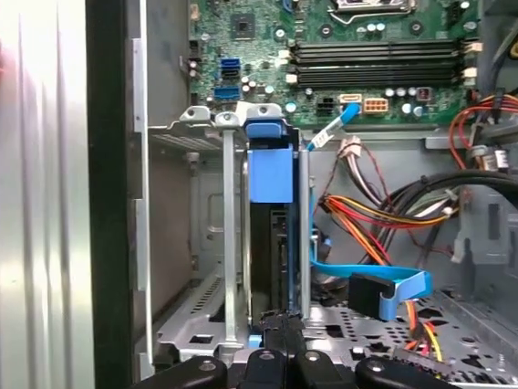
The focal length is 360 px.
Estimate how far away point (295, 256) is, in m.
0.190
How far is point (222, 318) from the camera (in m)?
0.223
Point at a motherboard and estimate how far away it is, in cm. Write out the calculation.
Location: (311, 41)
Edges: (190, 48), (479, 48)
Apparent span = 479 - 190 = 289 px
Real span ≈ 23.5 cm
Distance from the camera = focal length × real span / apparent span = 360 × 23.5 / 289 = 29.3 cm
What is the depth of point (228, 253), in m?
0.183
